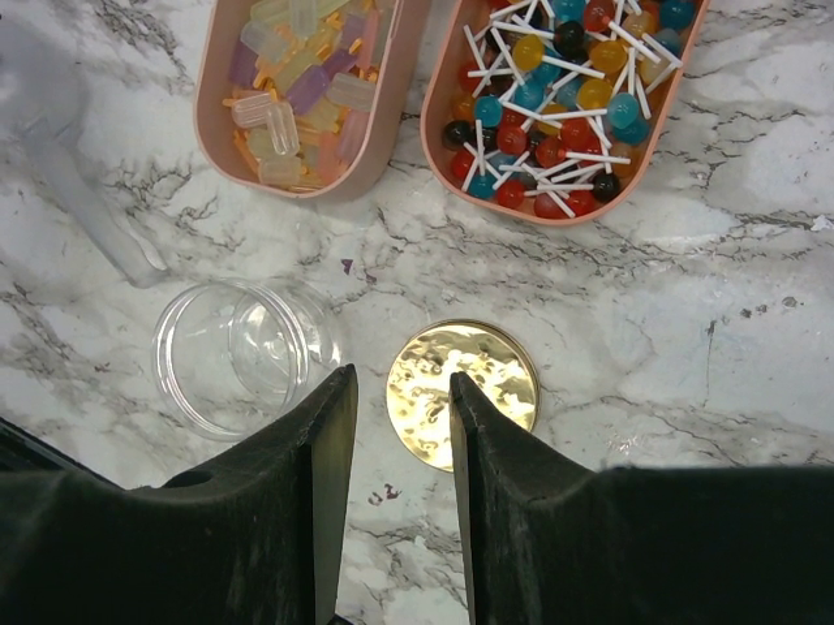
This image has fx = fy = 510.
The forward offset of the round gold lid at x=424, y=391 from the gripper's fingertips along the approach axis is 6.8 cm.
